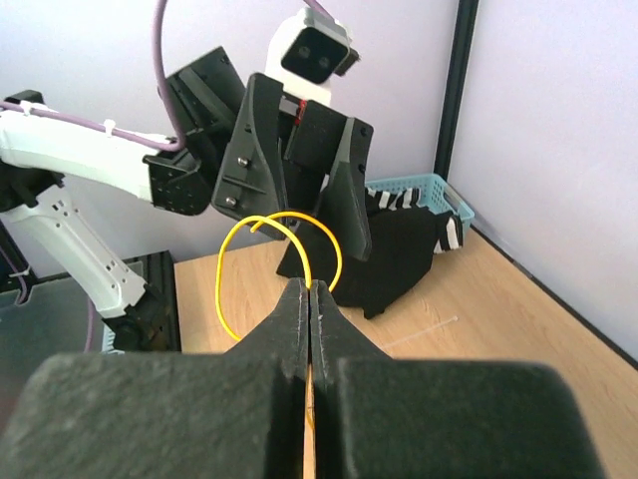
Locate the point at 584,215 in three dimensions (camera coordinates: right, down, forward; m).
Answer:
(0.476, -0.048, 0.701)

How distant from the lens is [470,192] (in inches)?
39.32

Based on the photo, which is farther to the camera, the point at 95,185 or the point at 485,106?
the point at 485,106

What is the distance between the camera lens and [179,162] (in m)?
0.390

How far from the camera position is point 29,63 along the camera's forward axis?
66.4cm

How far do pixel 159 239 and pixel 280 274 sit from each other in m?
0.307

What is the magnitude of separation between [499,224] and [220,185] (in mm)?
806

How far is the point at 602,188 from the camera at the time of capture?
65.6 centimetres

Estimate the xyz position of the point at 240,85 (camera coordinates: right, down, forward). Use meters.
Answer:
(-0.073, -0.142, 0.355)

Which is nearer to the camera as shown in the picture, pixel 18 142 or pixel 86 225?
pixel 18 142

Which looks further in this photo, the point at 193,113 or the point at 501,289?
the point at 501,289

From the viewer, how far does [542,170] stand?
76.6cm

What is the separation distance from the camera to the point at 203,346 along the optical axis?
2.316 feet

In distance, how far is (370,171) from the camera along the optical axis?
102.0 centimetres

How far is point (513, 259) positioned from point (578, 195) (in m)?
0.231

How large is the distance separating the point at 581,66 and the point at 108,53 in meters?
0.816

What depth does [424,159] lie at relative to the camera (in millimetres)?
1048
